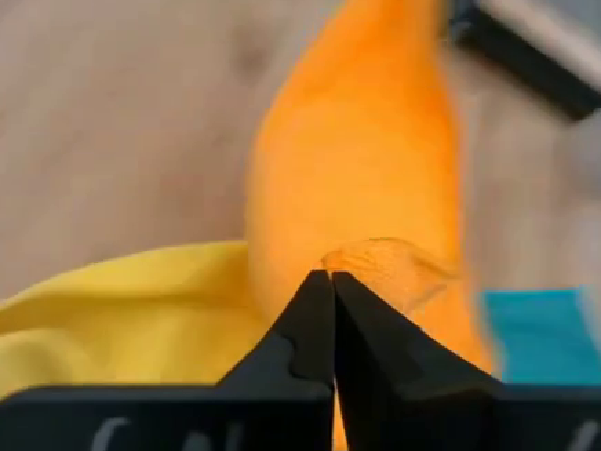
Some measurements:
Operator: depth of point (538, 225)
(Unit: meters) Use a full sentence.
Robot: The distance between the camera and point (538, 225) comes out to 0.461 meters.
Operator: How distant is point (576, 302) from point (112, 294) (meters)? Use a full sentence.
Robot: Point (576, 302) lies at a distance from point (112, 294) of about 0.420 meters.
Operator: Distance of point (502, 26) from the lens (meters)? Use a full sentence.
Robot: Point (502, 26) lies at roughly 0.518 meters from the camera.
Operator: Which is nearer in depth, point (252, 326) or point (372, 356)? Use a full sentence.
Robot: When point (252, 326) and point (372, 356) are compared by distance to the camera, the closer is point (372, 356).
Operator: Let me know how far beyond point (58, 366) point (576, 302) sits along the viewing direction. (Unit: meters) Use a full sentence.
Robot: Point (576, 302) is more remote from the camera than point (58, 366) by 0.206 meters.
